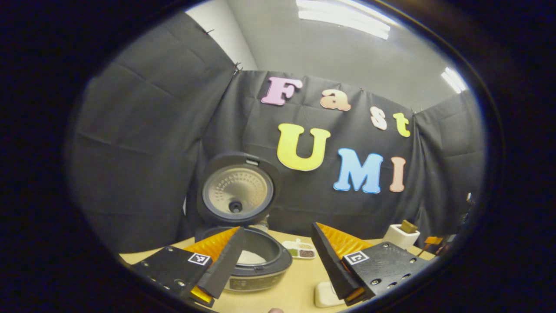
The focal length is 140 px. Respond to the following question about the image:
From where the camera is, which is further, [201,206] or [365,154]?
[365,154]

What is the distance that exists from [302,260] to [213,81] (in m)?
1.435

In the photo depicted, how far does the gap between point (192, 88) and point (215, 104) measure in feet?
0.905

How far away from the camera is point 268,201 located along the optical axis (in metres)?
0.453

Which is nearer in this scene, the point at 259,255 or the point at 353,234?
the point at 259,255

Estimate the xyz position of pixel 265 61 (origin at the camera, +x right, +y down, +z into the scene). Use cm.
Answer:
(-26.8, -233.7, 221.1)

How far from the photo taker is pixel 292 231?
0.789 metres

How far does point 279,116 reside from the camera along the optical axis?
38.84 inches

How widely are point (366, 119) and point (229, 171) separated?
1.137 m

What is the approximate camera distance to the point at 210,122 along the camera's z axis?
0.928 meters

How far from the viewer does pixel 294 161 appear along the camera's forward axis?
883 mm

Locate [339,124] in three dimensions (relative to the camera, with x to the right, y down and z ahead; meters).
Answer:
(0.472, -0.304, 0.958)

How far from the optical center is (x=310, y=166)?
873mm

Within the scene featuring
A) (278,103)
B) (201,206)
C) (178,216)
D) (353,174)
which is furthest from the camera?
(278,103)

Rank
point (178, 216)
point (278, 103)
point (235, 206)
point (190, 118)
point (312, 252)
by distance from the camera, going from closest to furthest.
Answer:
point (235, 206), point (312, 252), point (178, 216), point (190, 118), point (278, 103)

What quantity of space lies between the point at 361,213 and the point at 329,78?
2.621 m

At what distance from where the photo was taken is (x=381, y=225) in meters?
0.750

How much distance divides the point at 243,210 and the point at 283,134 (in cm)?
67.0

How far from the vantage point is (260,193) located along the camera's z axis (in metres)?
0.442

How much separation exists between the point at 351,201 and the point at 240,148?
0.861 m

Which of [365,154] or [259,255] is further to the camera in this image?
[365,154]

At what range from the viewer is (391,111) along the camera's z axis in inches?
37.93

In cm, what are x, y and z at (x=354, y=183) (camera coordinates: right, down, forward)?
(52.4, 18.8, 83.6)
